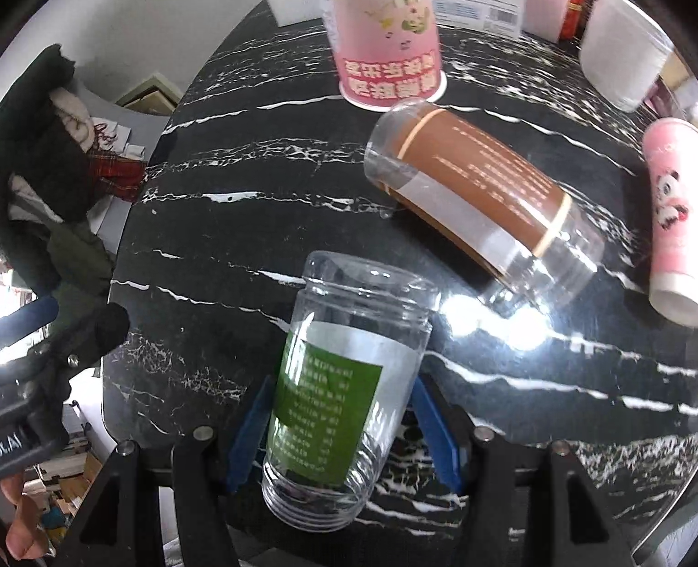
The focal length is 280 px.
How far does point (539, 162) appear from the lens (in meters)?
0.156

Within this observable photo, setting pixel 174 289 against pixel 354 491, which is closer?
pixel 354 491

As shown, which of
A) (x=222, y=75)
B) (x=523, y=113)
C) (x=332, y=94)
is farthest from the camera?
(x=222, y=75)

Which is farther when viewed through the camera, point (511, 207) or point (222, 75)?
point (222, 75)

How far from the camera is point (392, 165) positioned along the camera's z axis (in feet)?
0.416

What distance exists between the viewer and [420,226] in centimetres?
16.8

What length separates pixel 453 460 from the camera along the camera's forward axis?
0.065 metres

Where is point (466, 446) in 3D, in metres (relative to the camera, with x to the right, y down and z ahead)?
(0.034, 0.046, 0.066)

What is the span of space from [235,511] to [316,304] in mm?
205

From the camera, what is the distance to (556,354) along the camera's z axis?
134 millimetres

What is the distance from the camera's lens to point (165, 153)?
248mm

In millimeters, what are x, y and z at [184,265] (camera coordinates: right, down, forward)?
(-137, -17, 207)

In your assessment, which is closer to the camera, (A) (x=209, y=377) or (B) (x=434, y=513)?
(B) (x=434, y=513)

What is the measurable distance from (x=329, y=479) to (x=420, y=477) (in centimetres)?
8.3

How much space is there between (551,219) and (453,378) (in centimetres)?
10.1

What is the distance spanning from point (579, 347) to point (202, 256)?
0.279 meters

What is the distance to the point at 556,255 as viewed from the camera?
95 mm

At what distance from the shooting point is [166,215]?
0.225m

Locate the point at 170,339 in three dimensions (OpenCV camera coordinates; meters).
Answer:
(-0.150, 0.045, 0.199)

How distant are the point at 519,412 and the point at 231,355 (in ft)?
0.638

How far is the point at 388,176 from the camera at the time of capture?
133mm

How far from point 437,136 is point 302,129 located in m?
0.134

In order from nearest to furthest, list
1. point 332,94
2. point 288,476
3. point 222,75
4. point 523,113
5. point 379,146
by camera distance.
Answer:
point 288,476, point 379,146, point 523,113, point 332,94, point 222,75
